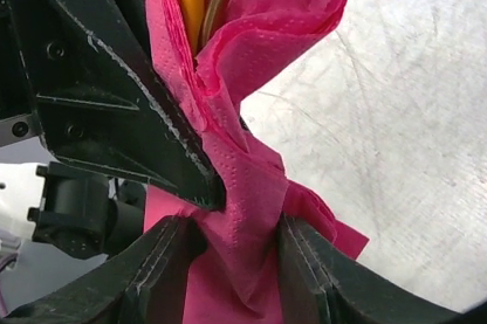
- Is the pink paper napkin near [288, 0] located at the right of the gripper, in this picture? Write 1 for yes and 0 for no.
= 1
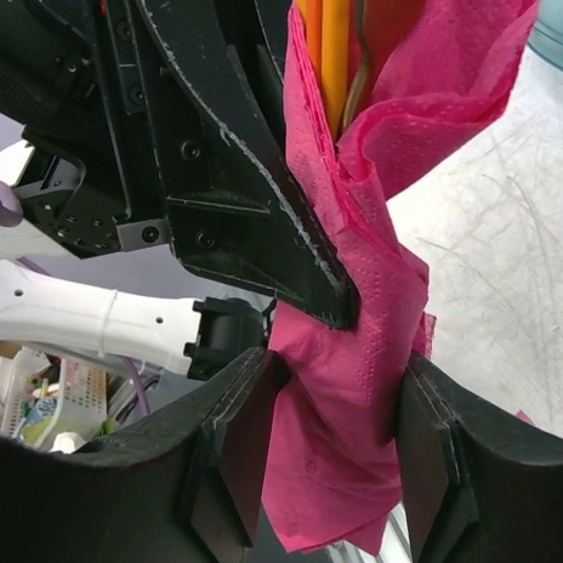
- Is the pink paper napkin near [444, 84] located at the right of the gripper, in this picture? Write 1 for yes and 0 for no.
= 1
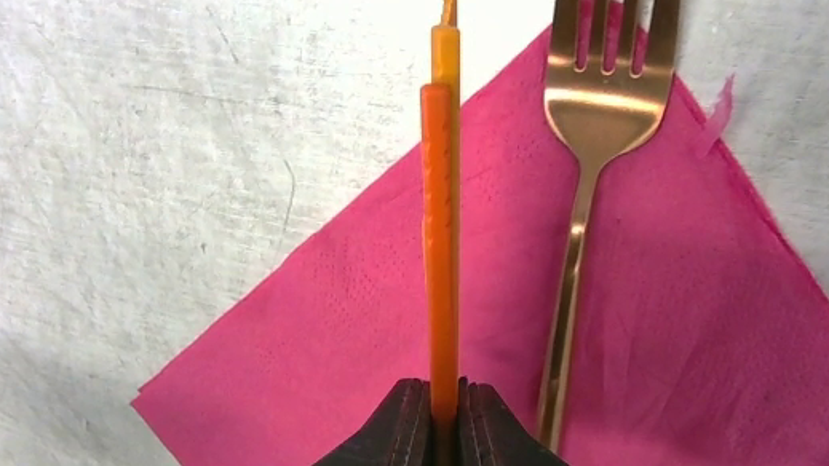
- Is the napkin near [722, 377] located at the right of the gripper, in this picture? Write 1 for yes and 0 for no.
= 1
